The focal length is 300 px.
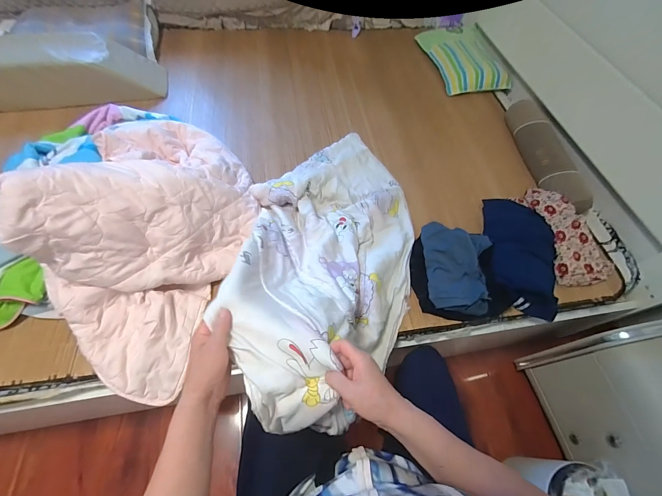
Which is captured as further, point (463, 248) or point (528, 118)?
point (528, 118)

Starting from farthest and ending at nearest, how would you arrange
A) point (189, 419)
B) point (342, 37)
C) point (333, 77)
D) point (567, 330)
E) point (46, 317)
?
point (342, 37)
point (333, 77)
point (567, 330)
point (46, 317)
point (189, 419)

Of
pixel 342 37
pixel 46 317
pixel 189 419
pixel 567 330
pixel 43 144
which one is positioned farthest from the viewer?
pixel 342 37

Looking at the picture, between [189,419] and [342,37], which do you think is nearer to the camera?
[189,419]

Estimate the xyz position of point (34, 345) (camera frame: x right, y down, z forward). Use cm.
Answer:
(-67.1, 22.2, 67.8)

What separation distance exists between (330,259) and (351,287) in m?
0.09

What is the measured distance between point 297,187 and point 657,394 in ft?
3.35

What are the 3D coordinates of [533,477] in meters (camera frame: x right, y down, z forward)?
(0.530, 0.598, 0.781)

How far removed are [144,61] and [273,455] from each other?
4.742ft

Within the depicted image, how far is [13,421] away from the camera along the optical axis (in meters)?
0.91

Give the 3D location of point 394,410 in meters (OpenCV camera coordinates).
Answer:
(0.076, 0.196, 0.360)

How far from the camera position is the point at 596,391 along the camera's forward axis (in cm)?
80.2

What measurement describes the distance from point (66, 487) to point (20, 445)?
0.663 feet

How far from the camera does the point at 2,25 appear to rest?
1.21 metres

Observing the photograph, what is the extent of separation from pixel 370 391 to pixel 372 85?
124.6cm

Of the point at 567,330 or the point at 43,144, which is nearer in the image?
the point at 43,144

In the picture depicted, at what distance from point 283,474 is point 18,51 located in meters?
1.56

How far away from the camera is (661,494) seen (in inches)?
27.76

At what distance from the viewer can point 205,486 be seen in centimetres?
36.0

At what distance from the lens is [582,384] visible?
839 millimetres

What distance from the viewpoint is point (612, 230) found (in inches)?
38.11

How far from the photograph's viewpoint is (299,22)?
1443 mm

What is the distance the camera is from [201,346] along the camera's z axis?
404 mm
